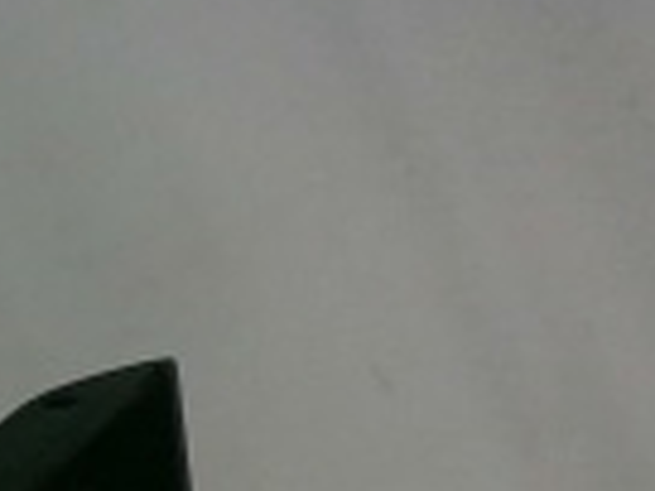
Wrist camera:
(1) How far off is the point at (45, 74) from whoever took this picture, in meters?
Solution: 0.288 meters
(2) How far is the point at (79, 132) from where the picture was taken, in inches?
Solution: 11.2 inches
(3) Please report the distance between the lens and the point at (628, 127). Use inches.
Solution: 10.3 inches
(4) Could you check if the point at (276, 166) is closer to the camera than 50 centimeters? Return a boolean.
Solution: True
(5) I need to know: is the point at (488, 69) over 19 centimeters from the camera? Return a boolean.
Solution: True
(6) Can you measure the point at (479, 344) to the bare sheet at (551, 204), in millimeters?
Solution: 40 millimeters
